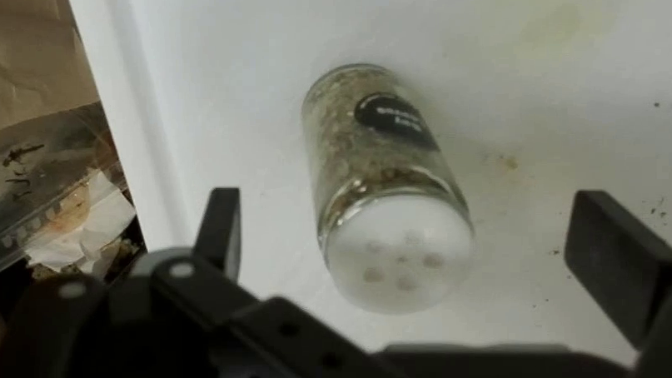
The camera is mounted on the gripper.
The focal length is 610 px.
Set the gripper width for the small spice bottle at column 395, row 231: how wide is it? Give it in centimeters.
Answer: Looks like 3.9 centimeters.
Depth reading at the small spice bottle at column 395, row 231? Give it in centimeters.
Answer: I'd say 15.8 centimeters.
